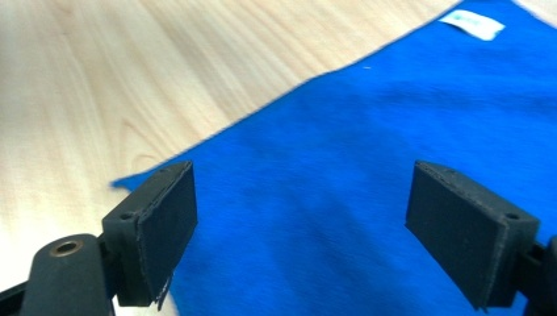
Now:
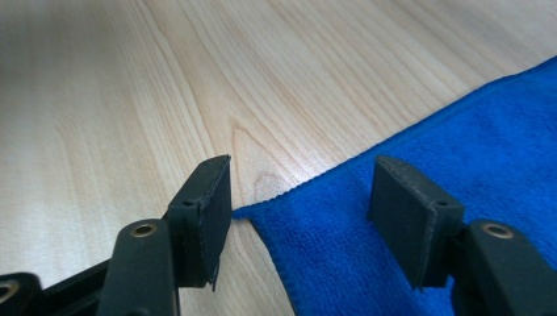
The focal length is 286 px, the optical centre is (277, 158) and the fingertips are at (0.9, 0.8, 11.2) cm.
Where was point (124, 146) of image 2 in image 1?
[38, 145]
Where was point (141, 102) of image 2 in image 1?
[55, 112]
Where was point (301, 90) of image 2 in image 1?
[177, 93]
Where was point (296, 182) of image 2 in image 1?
[164, 159]
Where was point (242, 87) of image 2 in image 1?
[133, 95]
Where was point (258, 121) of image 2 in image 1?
[142, 119]
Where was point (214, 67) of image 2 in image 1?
[114, 82]
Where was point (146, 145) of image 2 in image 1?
[55, 143]
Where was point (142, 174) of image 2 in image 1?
[51, 164]
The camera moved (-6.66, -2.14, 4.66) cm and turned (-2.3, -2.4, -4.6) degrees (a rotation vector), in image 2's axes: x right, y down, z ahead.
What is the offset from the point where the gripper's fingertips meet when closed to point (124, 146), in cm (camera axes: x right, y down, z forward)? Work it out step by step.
Match in image 1: (38, 145)
Lens distortion: small
With the camera's turn undone = (38, 145) rotated by (2.3, 2.4, 4.6) degrees = (59, 116)
Parallax in x = 59 - 124 = -65 px
Pixels from centre = 59 - 277 = -218 px
Depth = (focal length * move right - pixels from centre * move ahead) / parallax = (286 * (-6.66) - (-218) * 4.66) / (-65) = (-1904.76 - (-1015.88)) / (-65) = -888.88 / (-65) = 13.7 cm
Right of the camera = (x - centre x) * depth / focal length = (124 - 277) * 13.7 / 286 = -7.3 cm
Down from the camera = (y - centre y) * depth / focal length = (146 - 158) * 13.7 / 286 = -0.6 cm
From the fingertips = (right, down, depth) - fingertips = (-7.3, -0.6, 13.7) - (0.9, 0.8, 11.2) = (-8.2, -1.4, 2.5) cm
If I closed now, would that point be between the fingertips? no
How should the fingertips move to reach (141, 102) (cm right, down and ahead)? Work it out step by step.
Match in image 1: (55, 112)
Lens distortion: small
With the camera's turn undone = (55, 112) rotated by (2.3, 2.4, 4.6) degrees = (77, 85)
Parallax in x = 77 - 141 = -64 px
Pixels from centre = 77 - 277 = -200 px
Depth = (focal length * move right - pixels from centre * move ahead) / parallax = (286 * (-6.66) - (-200) * 4.66) / (-64) = (-1904.76 - (-932)) / (-64) = -972.76 / (-64) = 15.2 cm
Right of the camera = (x - centre x) * depth / focal length = (141 - 277) * 15.2 / 286 = -7.2 cm
Down from the camera = (y - centre y) * depth / focal length = (102 - 158) * 15.2 / 286 = -3.0 cm
From the fingertips = (right, down, depth) - fingertips = (-7.2, -3.0, 15.2) - (0.9, 0.8, 11.2) = (-8.1, -3.8, 4.0) cm
If I closed now, would that point be between the fingertips? no
